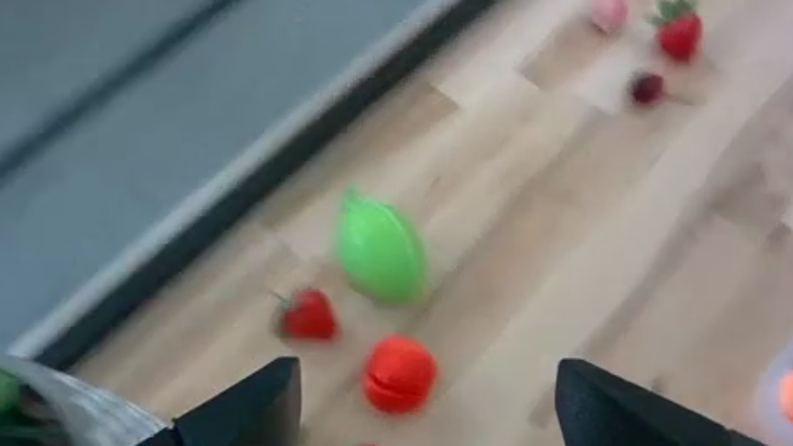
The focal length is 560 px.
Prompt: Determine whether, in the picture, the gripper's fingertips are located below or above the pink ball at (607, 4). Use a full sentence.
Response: In the picture, the gripper's fingertips are below the pink ball at (607, 4).

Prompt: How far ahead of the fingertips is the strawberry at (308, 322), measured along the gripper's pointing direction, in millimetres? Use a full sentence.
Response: The forward distance from the fingertips along the gripper's pointing direction to the strawberry at (308, 322) is 216 mm.

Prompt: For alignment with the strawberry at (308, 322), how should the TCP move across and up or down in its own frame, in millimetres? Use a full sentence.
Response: The gripper should go 54 mm to the left and 83 mm down.

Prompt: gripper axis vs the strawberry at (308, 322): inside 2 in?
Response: No.

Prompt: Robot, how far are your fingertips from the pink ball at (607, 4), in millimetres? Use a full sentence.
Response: The separation between the fingertips and the pink ball at (607, 4) measures 438 mm.

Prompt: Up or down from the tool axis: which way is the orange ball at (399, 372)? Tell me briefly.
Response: Move down.

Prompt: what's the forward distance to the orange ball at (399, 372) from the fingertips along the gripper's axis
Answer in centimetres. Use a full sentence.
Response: The fingertips would draw even with the orange ball at (399, 372) after a forward move of 17.9 cm.

